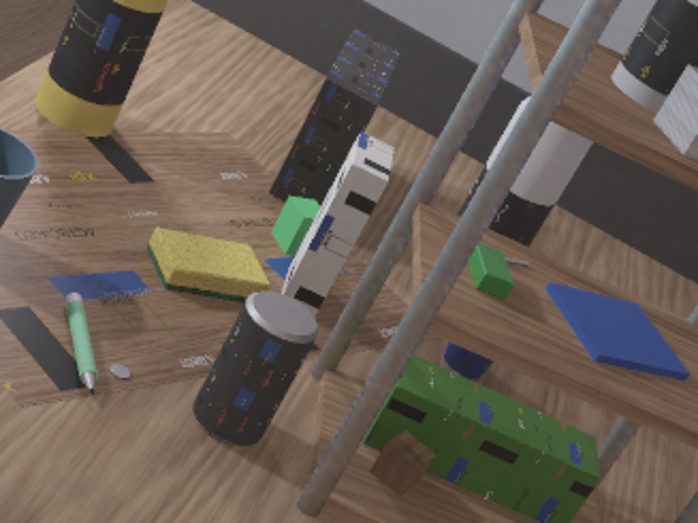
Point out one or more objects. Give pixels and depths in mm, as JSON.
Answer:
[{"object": "marker", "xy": [82, 340], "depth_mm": 1258}]

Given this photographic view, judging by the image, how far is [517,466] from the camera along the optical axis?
1320 millimetres

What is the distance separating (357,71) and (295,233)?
227 mm

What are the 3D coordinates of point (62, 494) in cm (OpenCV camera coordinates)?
(-21.3, 17.3, 110.6)

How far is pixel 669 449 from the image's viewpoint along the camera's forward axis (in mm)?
1614

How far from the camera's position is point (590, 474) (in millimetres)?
1318

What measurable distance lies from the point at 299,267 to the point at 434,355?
0.185m

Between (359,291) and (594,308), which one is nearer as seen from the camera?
(594,308)

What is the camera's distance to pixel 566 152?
5.145 ft

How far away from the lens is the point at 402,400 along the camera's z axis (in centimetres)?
129.8

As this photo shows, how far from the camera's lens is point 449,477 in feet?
4.363

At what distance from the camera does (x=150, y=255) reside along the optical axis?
1452 millimetres

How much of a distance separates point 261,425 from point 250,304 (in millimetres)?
110

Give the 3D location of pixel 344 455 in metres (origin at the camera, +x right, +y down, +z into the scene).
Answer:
(-0.003, 0.156, 1.191)

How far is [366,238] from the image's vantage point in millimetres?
1710

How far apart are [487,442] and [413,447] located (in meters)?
0.072
